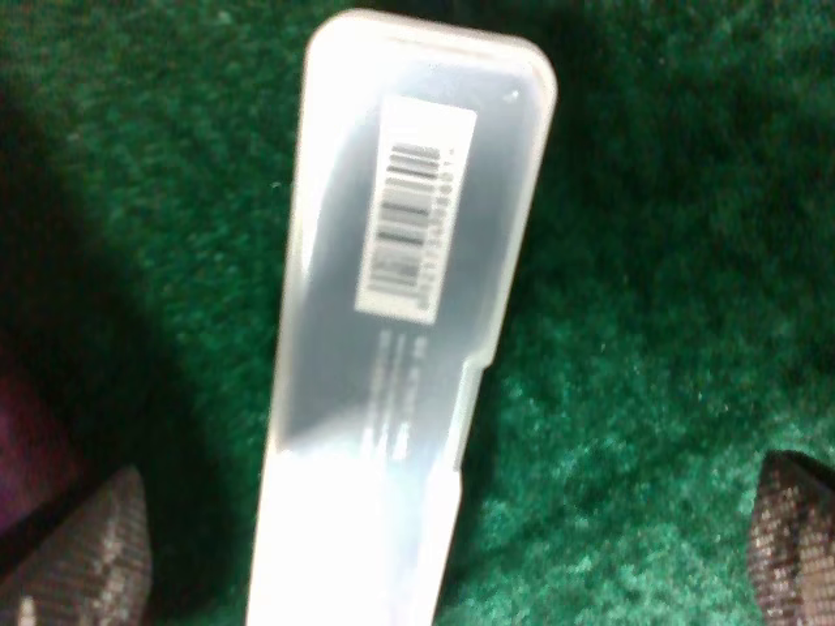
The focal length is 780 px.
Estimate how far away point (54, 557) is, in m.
0.091
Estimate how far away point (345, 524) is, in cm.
14.4
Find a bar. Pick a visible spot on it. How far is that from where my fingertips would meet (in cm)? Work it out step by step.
Where the fingertips would meet: pixel (445, 519), depth ≈ 12.0 cm
Bar: pixel (398, 325), depth ≈ 12.7 cm
Ahead = object depth - fingertip depth = 12.7 - 12.0 = 0.7 cm
Right of the fingertips ≈ -0.7 cm
Down from the fingertips ≈ -2.9 cm
Straight-line distance = √(ahead² + right² + down²) = √(0.7² + (-0.7)² + (-2.9)²) = 3.1 cm
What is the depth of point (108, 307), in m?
0.147
